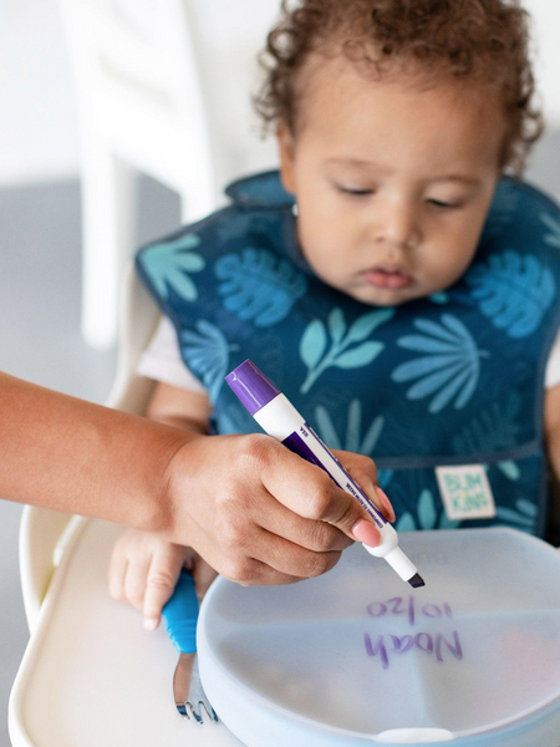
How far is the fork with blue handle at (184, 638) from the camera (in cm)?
62.7
